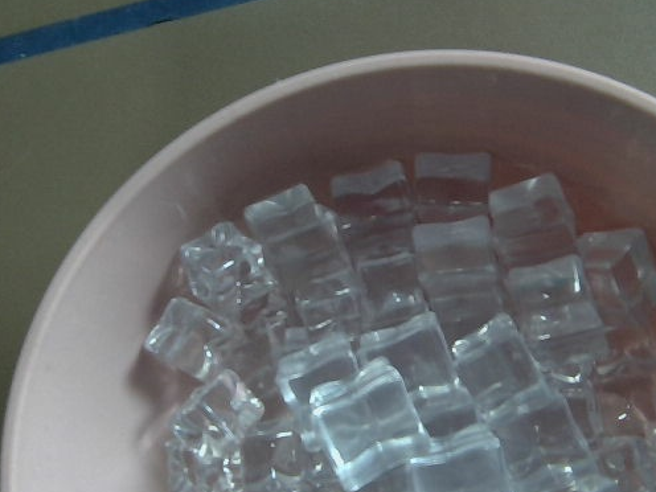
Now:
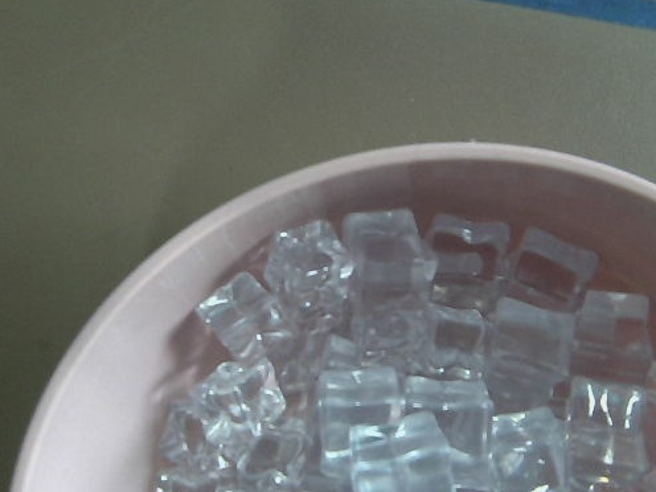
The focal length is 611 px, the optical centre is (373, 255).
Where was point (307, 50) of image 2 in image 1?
[185, 92]
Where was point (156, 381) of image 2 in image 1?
[137, 427]
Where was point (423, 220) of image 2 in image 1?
[320, 189]
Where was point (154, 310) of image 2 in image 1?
[86, 353]
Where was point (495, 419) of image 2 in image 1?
[458, 343]
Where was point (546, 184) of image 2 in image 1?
[376, 98]
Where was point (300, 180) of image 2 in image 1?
[146, 180]
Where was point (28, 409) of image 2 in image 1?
out of view
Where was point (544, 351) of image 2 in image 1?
[476, 261]
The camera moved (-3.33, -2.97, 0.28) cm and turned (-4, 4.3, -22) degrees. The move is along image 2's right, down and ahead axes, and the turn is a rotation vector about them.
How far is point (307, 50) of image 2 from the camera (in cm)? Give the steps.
In image 1: (185, 92)
Lens distortion: small
Corrected for the turn = (185, 92) rotated by (4, -4.3, 22) degrees = (217, -29)
Disparity in x = 217 - 307 = -90 px
Pixels from centre = 217 - 373 = -156 px
Depth = (focal length * move right - pixels from centre * move ahead) / disparity = (611 * (-3.33) - (-156) * 0.28) / (-90) = (-2034.63 - (-43.68)) / (-90) = -1990.95 / (-90) = 22.1 cm
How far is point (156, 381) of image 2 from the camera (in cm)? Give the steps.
In image 1: (137, 427)
Lens distortion: small
Corrected for the turn = (137, 427) rotated by (4, -4.3, 22) degrees = (46, 277)
Disparity in x = 46 - 156 = -110 px
Pixels from centre = 46 - 373 = -327 px
Depth = (focal length * move right - pixels from centre * move ahead) / disparity = (611 * (-3.33) - (-327) * 0.28) / (-110) = (-2034.63 - (-91.56)) / (-110) = -1943.07 / (-110) = 17.7 cm
